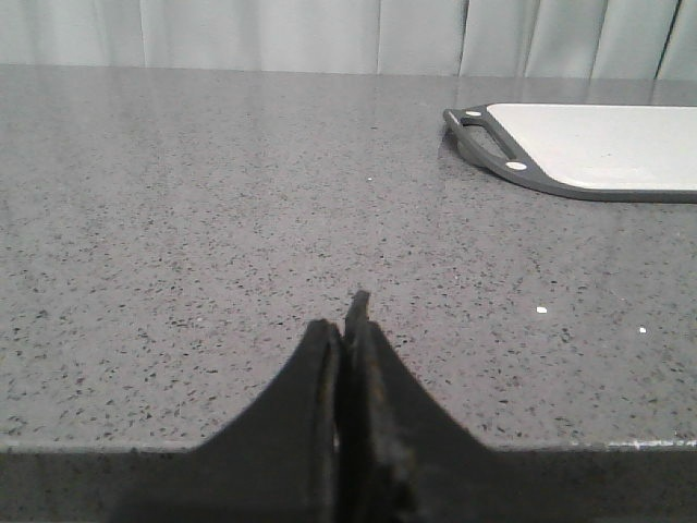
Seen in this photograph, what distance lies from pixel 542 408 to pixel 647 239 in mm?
175

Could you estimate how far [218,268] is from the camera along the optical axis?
0.915ft

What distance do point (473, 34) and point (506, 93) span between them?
4.51 inches

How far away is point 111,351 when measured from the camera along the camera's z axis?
22.1cm

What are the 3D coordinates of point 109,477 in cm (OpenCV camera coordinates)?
(-8.0, 8.0, 18.0)

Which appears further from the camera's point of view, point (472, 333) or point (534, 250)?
point (534, 250)

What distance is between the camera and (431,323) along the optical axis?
0.243 m

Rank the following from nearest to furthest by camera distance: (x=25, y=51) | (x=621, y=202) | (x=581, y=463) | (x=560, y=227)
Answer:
1. (x=581, y=463)
2. (x=560, y=227)
3. (x=621, y=202)
4. (x=25, y=51)

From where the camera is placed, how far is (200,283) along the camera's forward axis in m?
0.266

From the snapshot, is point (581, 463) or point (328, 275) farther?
point (328, 275)

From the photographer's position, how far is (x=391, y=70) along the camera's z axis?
74.3cm

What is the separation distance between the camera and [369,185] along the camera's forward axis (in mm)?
384

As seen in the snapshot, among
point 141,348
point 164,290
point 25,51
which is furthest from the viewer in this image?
point 25,51

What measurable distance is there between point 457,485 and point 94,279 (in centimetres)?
25.0

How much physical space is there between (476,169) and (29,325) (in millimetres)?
315

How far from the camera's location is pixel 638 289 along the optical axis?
27.4cm

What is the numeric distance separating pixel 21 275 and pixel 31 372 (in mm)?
80

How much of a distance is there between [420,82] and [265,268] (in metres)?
0.500

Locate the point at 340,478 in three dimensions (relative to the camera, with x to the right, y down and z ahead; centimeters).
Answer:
(-0.2, 4.5, 10.0)

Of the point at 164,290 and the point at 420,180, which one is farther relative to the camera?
the point at 420,180

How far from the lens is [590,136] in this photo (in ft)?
1.578

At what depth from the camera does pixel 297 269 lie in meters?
0.280

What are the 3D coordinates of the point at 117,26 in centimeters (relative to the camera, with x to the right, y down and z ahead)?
(-30.6, -27.7, 70.8)
